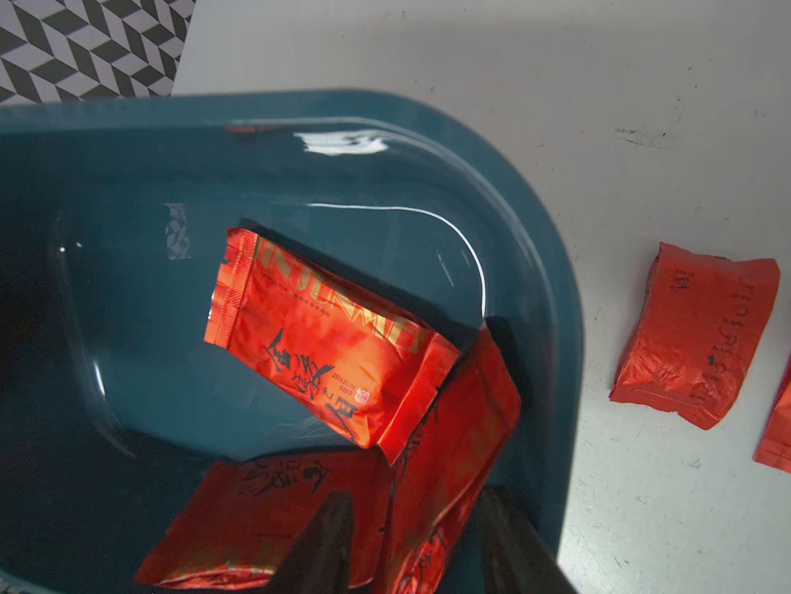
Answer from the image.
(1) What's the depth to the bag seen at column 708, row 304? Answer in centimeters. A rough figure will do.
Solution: 19
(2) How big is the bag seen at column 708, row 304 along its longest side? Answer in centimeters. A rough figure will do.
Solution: 9
